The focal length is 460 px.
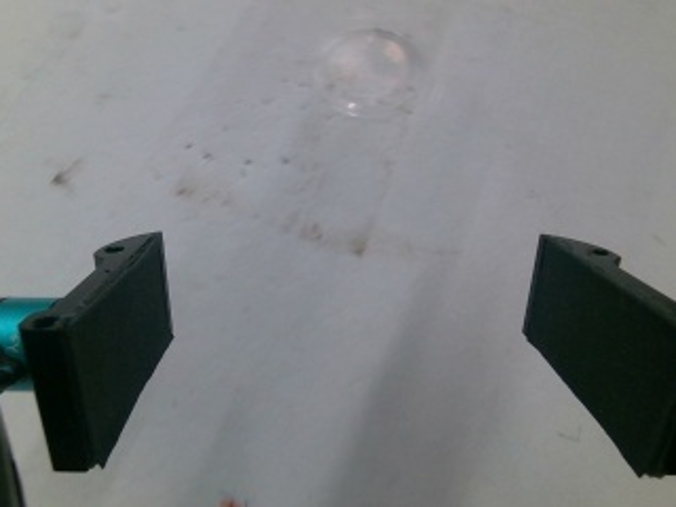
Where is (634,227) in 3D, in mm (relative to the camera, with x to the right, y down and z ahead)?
(104, -9, 167)

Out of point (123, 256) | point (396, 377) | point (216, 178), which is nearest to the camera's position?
point (123, 256)

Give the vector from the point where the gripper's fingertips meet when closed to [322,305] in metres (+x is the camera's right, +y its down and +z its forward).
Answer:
(-0.007, 0.010, 0.042)

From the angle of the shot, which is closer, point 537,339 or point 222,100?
point 537,339

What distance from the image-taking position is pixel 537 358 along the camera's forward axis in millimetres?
151

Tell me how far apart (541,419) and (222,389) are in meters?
0.100

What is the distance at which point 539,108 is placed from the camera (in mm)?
185

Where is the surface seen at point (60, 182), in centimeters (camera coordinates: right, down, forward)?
(-10.9, -2.8, 17.2)

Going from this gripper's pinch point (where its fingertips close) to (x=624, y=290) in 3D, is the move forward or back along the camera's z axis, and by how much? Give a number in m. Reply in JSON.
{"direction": "back", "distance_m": 0.034}

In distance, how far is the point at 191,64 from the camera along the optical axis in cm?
19.2

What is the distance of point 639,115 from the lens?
0.184 m

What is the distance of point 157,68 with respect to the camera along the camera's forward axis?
19.1 cm

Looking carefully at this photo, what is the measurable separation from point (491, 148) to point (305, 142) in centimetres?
7.1

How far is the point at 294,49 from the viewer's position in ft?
0.640

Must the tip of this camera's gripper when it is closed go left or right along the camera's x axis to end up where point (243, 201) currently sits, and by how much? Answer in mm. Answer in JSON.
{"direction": "left", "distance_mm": 37}

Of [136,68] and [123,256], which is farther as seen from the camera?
[136,68]

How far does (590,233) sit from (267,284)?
11.5 centimetres

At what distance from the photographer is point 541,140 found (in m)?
0.180

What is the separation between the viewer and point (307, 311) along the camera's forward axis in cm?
15.5

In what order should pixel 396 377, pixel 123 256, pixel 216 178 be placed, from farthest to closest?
pixel 216 178 > pixel 396 377 > pixel 123 256

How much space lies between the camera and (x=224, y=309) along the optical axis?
15.5 cm

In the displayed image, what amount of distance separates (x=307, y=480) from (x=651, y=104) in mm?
188

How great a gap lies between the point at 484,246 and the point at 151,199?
0.123m

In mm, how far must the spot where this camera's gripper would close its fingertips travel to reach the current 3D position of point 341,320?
43

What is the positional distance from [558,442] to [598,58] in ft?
0.497

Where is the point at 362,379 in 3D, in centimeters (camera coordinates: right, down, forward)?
(0.7, 4.0, 14.8)
